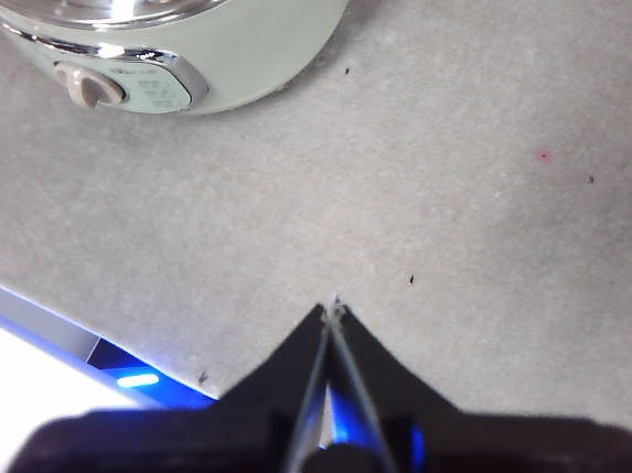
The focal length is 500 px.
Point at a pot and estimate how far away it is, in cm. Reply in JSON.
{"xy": [239, 55], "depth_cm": 29.8}
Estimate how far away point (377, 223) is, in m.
0.370
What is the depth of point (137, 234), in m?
0.375
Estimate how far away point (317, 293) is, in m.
0.363
